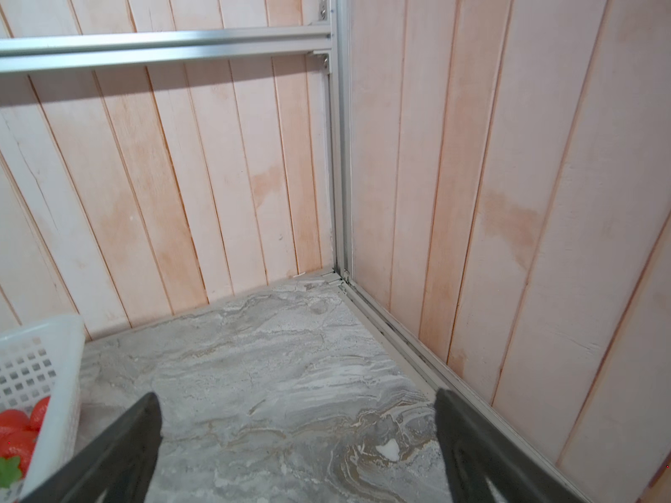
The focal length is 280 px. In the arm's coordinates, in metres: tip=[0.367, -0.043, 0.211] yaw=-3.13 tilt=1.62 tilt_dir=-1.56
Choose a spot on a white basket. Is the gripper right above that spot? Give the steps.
White basket: pixel (1, 374)
Where the gripper would land: below the picture
Offset right in the picture ≈ -0.365 m
Offset up in the picture ≈ 0.168 m
Picture right, in the arm's axes = (cos(yaw), sin(yaw)) = (cos(-3.13), sin(-3.13)) = (-1.000, -0.012)
Picture up, in the arm's axes = (-sin(yaw), cos(yaw)) = (0.012, -1.000)
Move = offset right × picture right + offset up × picture up = -0.365 × (-1.000, -0.012) + 0.168 × (0.012, -1.000) = (0.367, -0.164) m
New position = tip + move = (0.367, -0.043) + (0.367, -0.164) = (0.734, -0.207) m
Length of the move = √(0.367² + (-0.164)²) = 0.402 m
Lined up (within 0.02 m)? 0.402 ≥ 0.02, so no
